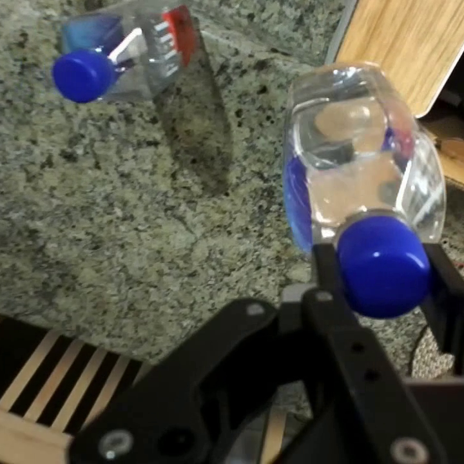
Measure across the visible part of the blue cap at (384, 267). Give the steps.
True size: about 3.5 cm
Endpoints: (372, 216), (397, 316)
Size in the image = sqrt((397 - 372)^2 + (316 - 216)^2) = 103 px
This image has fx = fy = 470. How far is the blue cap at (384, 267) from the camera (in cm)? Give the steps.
Distance = focal length * true size / size in the image = 470 * 3.5 / 103 = 16.0 cm
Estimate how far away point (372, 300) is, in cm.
15.6
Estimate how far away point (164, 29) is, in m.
0.356
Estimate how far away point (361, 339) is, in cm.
10.2
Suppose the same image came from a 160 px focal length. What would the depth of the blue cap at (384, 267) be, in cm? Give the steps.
Distance = focal length * true size / size in the image = 160 * 3.5 / 103 = 5.4 cm
